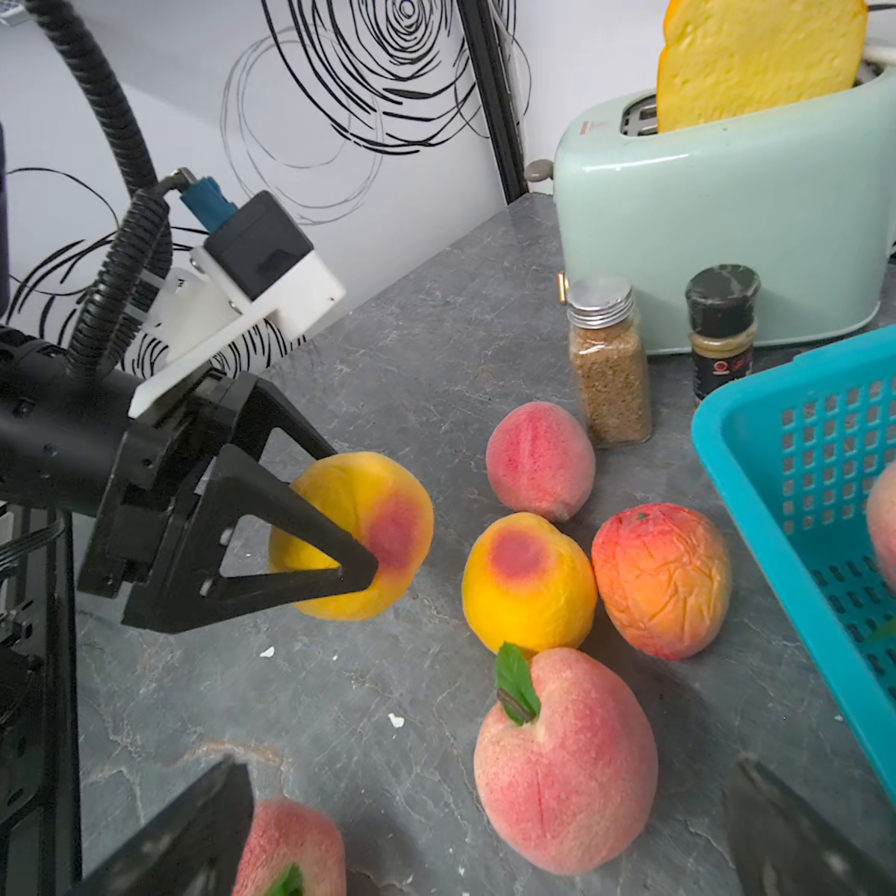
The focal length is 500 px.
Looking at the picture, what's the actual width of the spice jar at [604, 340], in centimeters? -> 4.7 centimeters
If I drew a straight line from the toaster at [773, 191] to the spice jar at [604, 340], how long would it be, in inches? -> 5.3 inches
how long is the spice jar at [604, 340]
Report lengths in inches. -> 4.5 inches
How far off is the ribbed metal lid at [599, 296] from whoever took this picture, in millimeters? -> 317 millimeters
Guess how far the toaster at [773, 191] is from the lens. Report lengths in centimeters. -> 31.4 centimeters
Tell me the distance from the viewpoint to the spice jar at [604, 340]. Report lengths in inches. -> 12.9 inches
